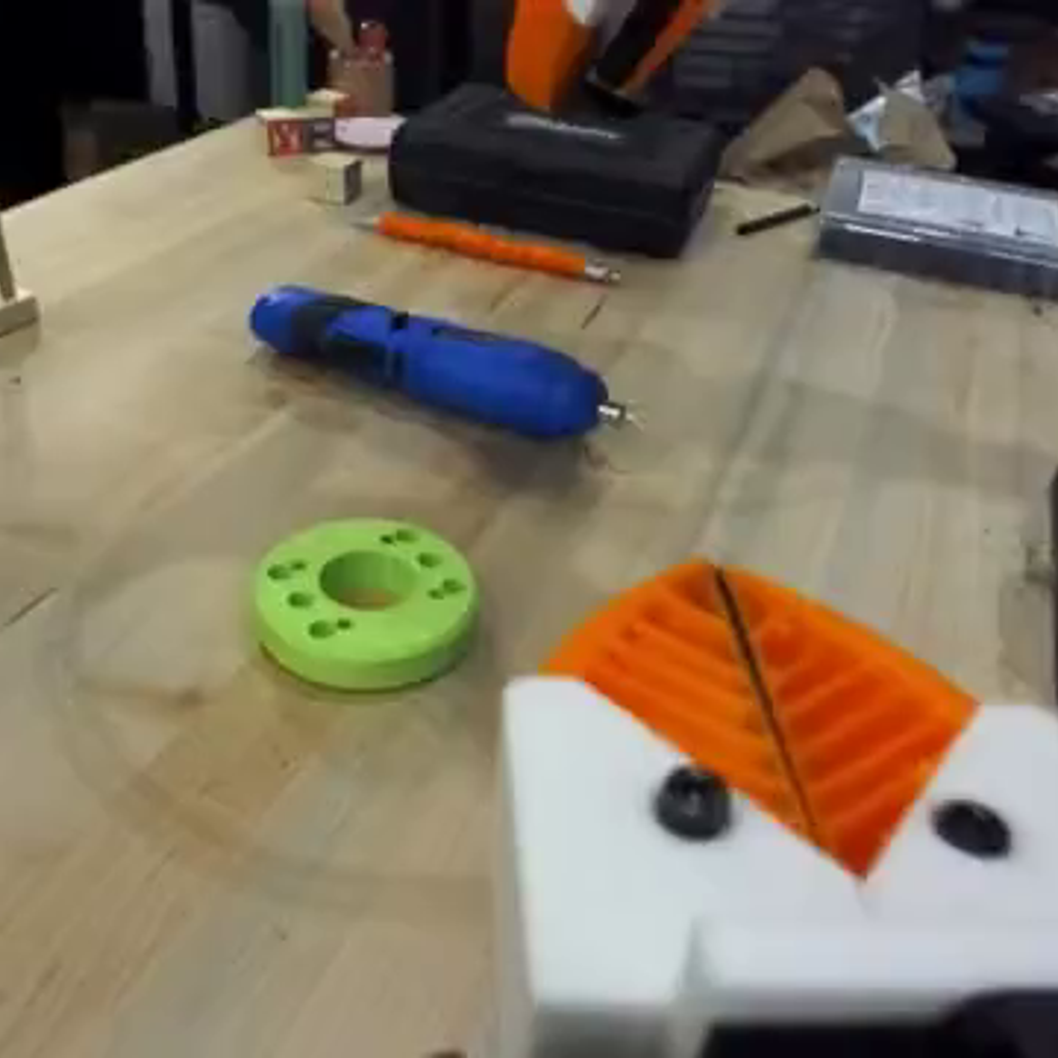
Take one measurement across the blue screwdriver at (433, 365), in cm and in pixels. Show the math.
True span ~ 4.6 cm
Opposite edges: (423, 406), (446, 321)
Apparent span = sqrt((446 - 423)**2 + (406 - 321)**2) = 88 px
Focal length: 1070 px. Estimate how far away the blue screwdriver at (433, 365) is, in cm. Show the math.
Distance = focal length * true span / apparent span = 1070 * 4.6 / 88 = 55.9 cm
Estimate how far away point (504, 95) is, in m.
0.90
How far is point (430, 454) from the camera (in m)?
0.54
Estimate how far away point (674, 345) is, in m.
0.67
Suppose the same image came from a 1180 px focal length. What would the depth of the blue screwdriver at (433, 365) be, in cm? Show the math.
Distance = focal length * true span / apparent span = 1180 * 4.6 / 88 = 61.7 cm
